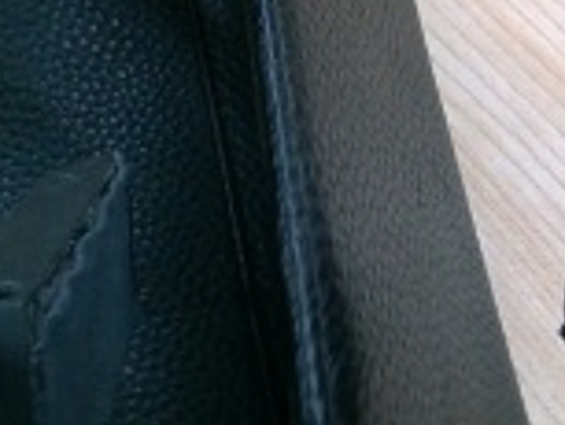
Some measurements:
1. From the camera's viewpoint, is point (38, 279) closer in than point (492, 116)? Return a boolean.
True
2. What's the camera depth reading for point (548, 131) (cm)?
18.4
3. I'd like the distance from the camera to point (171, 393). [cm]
13.9
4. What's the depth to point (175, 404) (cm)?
14.0
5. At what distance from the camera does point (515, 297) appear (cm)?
17.1
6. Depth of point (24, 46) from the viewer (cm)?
15.3
